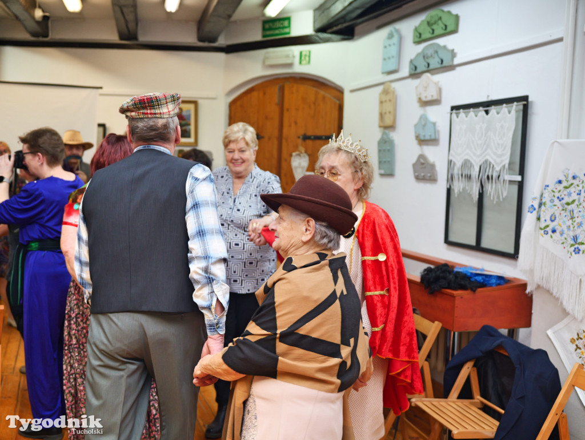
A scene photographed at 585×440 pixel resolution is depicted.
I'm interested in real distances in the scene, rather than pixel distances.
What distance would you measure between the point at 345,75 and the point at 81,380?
15.6ft

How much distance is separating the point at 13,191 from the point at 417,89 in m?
3.80

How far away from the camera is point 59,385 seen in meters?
3.06

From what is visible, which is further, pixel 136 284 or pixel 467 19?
pixel 467 19

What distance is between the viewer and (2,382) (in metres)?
3.82

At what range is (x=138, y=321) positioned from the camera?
71.2 inches

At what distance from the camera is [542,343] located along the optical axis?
116 inches

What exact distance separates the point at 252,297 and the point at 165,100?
143 cm

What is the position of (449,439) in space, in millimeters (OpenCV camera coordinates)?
(923, 1291, 3072)

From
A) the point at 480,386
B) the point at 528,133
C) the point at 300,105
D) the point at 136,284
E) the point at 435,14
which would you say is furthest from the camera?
the point at 300,105

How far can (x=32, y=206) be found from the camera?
285 cm

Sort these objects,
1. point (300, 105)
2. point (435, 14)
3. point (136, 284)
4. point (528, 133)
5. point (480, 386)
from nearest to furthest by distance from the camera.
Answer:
1. point (136, 284)
2. point (480, 386)
3. point (528, 133)
4. point (435, 14)
5. point (300, 105)

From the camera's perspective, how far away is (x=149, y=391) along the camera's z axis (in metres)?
2.01

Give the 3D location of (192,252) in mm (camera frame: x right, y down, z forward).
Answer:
(-351, 114, 1828)

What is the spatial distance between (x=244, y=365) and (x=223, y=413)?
5.78ft

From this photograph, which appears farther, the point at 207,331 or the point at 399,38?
the point at 399,38

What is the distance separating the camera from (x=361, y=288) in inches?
89.4

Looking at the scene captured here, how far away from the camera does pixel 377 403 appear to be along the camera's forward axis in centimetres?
228

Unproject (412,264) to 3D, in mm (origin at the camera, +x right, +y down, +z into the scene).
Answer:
(1112, 409, 4852)

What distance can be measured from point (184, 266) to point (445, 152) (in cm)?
321

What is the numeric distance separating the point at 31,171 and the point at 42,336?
942 millimetres

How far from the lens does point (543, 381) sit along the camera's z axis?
2568 millimetres
